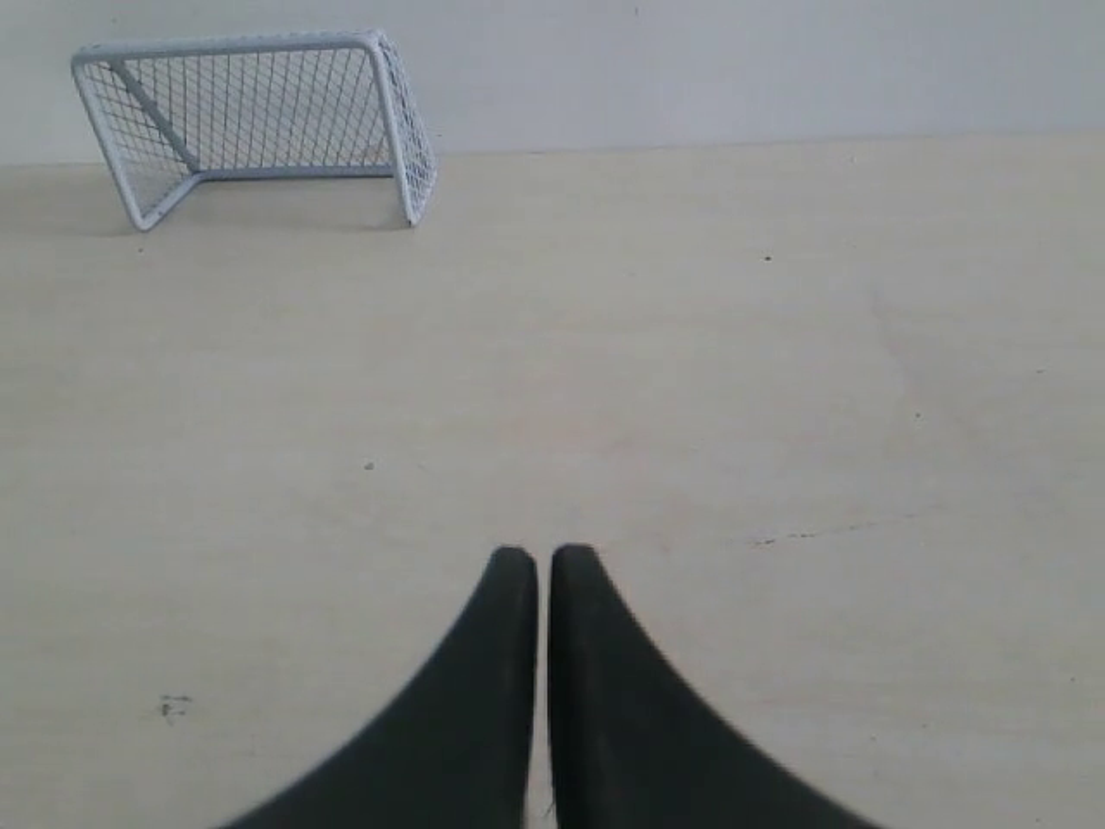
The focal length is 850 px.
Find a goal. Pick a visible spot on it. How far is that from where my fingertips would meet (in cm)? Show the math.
Where the fingertips would meet: pixel (546, 606), depth ≈ 12.0 cm
Goal: pixel (185, 113), depth ≈ 66.6 cm
Forward = object depth - fingertip depth = 66.6 - 12.0 = 54.6 cm
Right of the fingertips ≈ -28.3 cm
Down from the fingertips ≈ -23.9 cm
Distance = √(forward² + right² + down²) = √(54.6² + (-28.3)² + (-23.9)²) = 66.0 cm
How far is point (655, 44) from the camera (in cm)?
62.8
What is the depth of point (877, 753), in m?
0.270
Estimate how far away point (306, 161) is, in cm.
68.4
